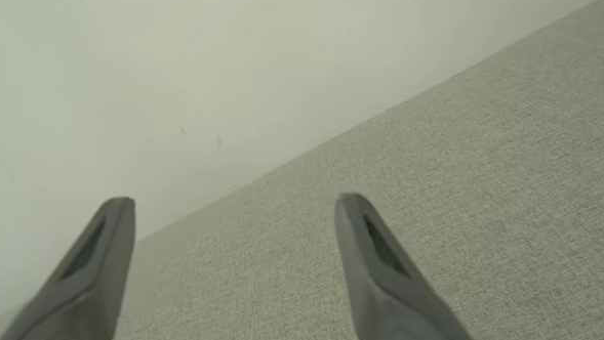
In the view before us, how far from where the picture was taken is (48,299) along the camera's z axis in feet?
0.251

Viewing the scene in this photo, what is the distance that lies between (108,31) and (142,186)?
21.5 centimetres

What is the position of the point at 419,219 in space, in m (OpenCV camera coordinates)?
(0.071, 0.030, 0.316)

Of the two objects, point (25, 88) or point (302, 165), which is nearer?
point (302, 165)

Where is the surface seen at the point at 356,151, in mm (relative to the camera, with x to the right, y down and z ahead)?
(45, -16, 433)

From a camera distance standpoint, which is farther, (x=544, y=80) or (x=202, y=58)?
(x=202, y=58)

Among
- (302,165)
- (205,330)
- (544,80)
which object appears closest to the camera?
(205,330)

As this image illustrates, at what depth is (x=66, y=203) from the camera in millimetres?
688

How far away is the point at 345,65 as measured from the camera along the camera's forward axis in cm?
62.6

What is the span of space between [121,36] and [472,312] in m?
0.505

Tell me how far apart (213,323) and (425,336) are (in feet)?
0.891

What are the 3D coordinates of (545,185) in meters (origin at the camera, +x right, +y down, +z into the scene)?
(0.133, 0.009, 0.291)

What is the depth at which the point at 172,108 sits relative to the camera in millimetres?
633

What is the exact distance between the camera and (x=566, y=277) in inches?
9.49

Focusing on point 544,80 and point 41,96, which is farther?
point 41,96

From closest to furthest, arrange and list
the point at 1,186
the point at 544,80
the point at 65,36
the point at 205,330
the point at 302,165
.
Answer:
the point at 205,330 → the point at 544,80 → the point at 302,165 → the point at 65,36 → the point at 1,186

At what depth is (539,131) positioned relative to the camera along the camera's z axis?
1.091 ft

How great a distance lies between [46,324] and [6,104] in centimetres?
65.0

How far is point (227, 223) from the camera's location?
0.445 metres

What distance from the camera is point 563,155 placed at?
11.98 inches

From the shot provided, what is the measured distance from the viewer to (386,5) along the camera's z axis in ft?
1.960

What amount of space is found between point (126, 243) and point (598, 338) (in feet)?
0.658

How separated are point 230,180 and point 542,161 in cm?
44.7
